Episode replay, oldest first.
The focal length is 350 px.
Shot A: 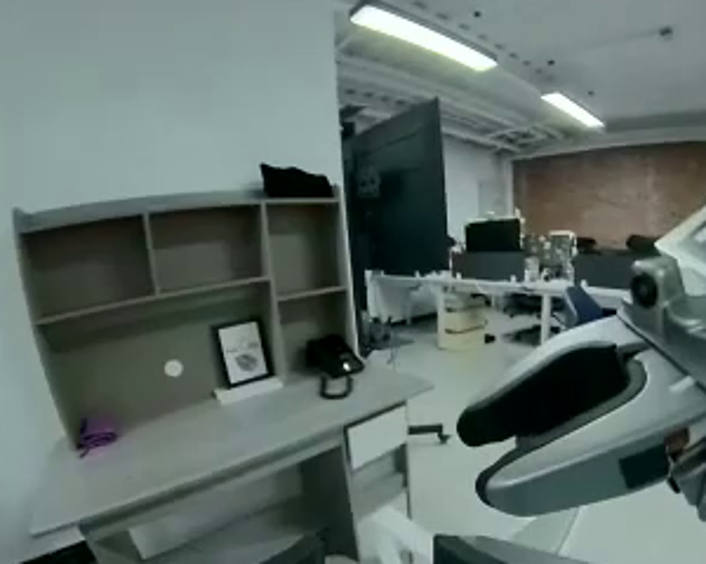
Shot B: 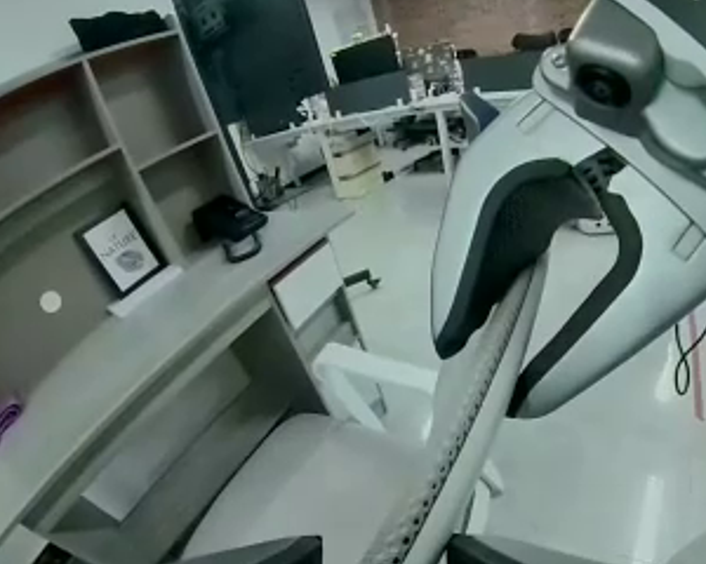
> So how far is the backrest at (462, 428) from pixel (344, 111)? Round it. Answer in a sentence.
The distance is about 326cm.
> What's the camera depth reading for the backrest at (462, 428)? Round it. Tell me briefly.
10cm, roughly.
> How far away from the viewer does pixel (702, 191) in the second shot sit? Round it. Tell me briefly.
Depth: 8cm.
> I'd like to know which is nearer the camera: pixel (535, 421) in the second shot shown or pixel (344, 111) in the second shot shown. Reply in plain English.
Pixel (535, 421) in the second shot shown, by the look of it.
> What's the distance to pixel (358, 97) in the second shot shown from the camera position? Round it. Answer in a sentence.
Pixel (358, 97) in the second shot shown sits about 283cm away.
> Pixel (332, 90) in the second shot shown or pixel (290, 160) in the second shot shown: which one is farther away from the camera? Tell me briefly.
Looks like pixel (290, 160) in the second shot shown.
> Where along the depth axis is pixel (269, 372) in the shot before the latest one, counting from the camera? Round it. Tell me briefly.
112cm, roughly.
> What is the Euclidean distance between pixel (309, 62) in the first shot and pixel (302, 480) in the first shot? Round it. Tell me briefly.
approx 146cm
